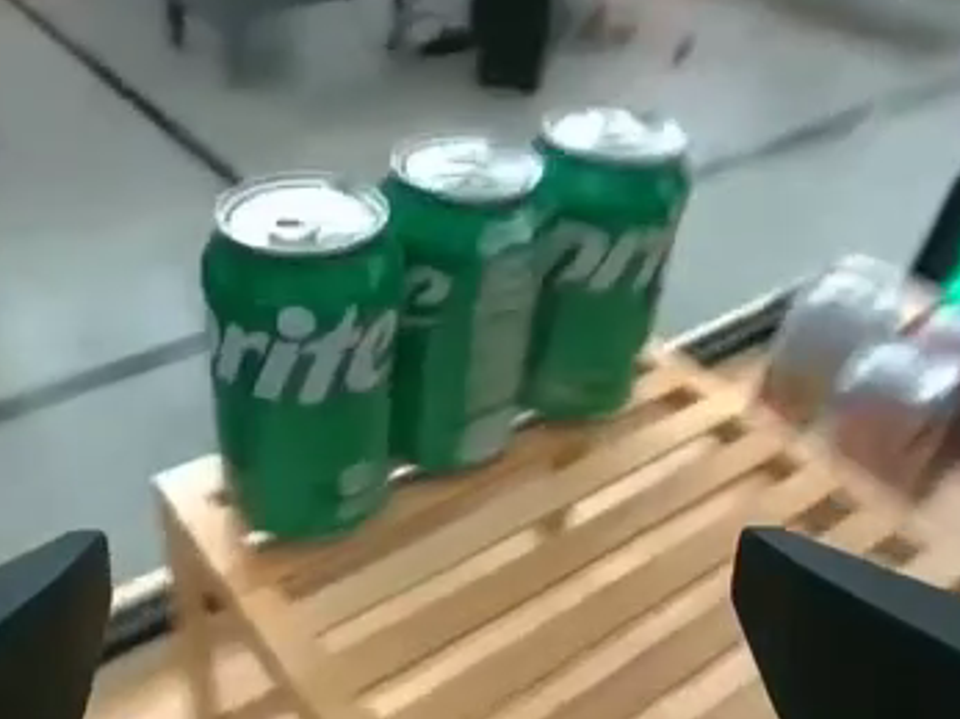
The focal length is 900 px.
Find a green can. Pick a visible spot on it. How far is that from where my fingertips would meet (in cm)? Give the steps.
Where the fingertips would meet: pixel (431, 573), depth ≈ 11.0 cm
Green can: pixel (610, 200), depth ≈ 32.9 cm
Forward = object depth - fingertip depth = 32.9 - 11.0 = 21.9 cm
Right of the fingertips ≈ 8.6 cm
Down from the fingertips ≈ -9.9 cm
Total distance = √(forward² + right² + down²) = √(21.9² + 8.6² + (-9.9)²) = 25.5 cm
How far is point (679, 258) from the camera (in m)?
2.62
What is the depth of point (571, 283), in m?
0.35
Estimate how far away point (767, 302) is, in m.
0.78
